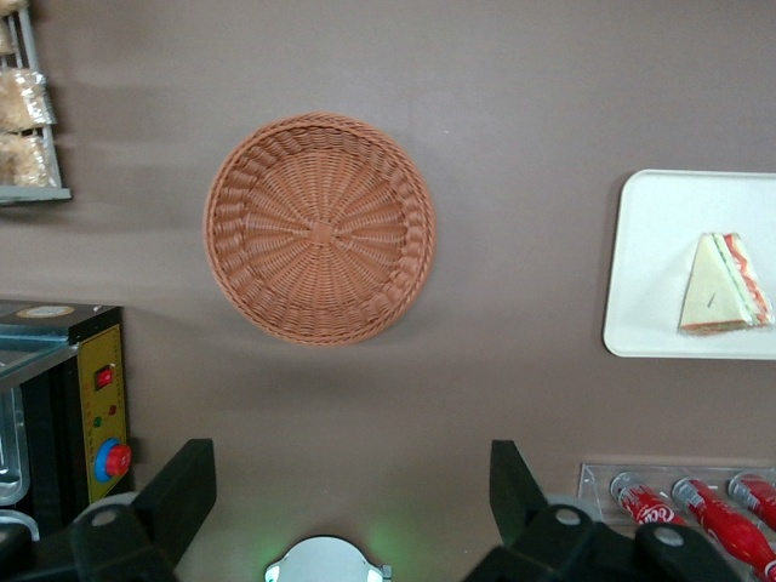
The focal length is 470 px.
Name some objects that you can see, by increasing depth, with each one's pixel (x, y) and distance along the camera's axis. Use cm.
- black yellow toaster oven: [64, 448], 56.7 cm
- plastic-wrapped bread: [27, 159], 58.7 cm
- round wicker basket: [319, 228], 63.3 cm
- red soda bottle: [737, 535], 63.4 cm
- white rectangular tray: [663, 215], 65.1 cm
- red soda bottle: [628, 489], 72.1 cm
- clear plastic tray: [595, 480], 73.5 cm

